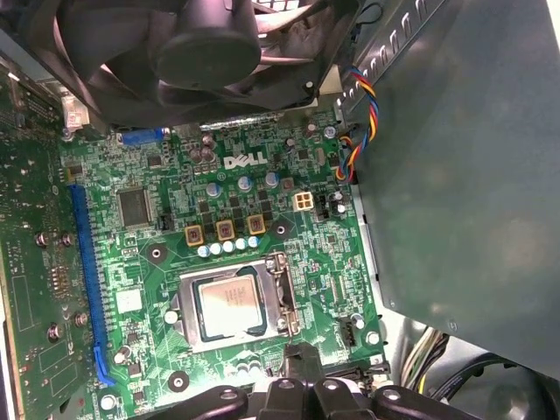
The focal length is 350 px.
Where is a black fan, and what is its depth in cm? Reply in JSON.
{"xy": [150, 63], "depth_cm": 11.1}
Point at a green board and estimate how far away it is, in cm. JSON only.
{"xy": [156, 175], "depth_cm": 20.8}
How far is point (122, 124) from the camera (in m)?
0.147
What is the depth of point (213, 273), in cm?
20.4
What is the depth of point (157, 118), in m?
0.155
